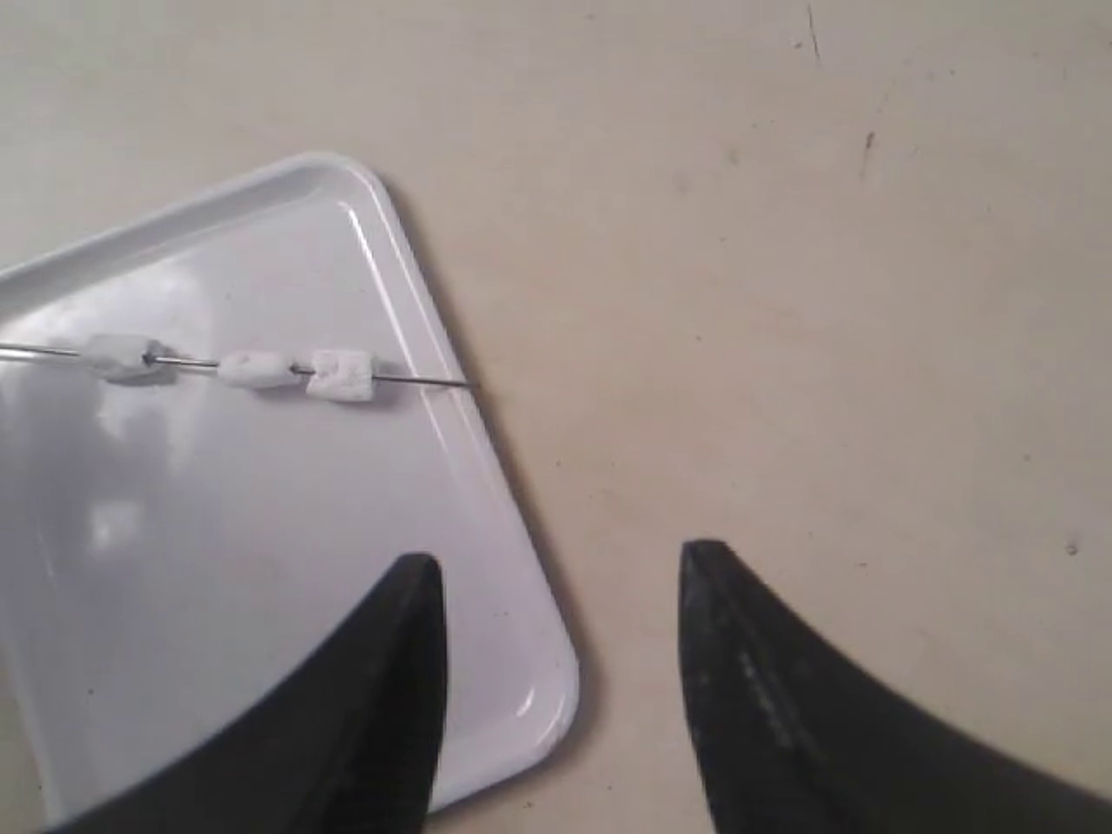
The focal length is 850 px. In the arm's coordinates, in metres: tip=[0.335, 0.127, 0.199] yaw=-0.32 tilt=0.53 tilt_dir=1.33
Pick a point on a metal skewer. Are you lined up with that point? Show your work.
Metal skewer: pixel (303, 372)
Going straight down, the gripper lands at: (571, 565)
Offset right in the picture ~ -0.112 m
Offset up in the picture ~ 0.077 m
Picture right, in the arm's axes = (cos(yaw), sin(yaw)) = (cos(-0.32), sin(-0.32)) = (0.949, -0.315)
Picture up, in the arm's axes = (-sin(yaw), cos(yaw)) = (0.315, 0.949)
Move = offset right * picture right + offset up * picture up = -0.112 * (0.949, -0.315) + 0.077 * (0.315, 0.949) = (-0.082, 0.108) m
Goal = tip + move = (0.335, 0.127) + (-0.082, 0.108) = (0.253, 0.235) m
Distance to move = sqrt((-0.082)**2 + 0.108**2) = 0.136 m
Lined up (within 0.02 m)? 0.136 >= 0.02, so no
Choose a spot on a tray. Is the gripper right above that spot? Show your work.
Tray: pixel (195, 525)
Going straight down, the gripper lands at: (571, 565)
Offset right in the picture ~ -0.150 m
Offset up in the picture ~ 0.013 m
Picture right, in the arm's axes = (cos(yaw), sin(yaw)) = (cos(-0.32), sin(-0.32)) = (0.949, -0.315)
Picture up, in the arm's axes = (-sin(yaw), cos(yaw)) = (0.315, 0.949)
Move = offset right * picture right + offset up * picture up = -0.150 * (0.949, -0.315) + 0.013 * (0.315, 0.949) = (-0.138, 0.060) m
Goal = tip + move = (0.335, 0.127) + (-0.138, 0.060) = (0.197, 0.187) m
Distance to move = sqrt((-0.138)**2 + 0.060**2) = 0.150 m
Lined up (within 0.02 m)? 0.150 >= 0.02, so no
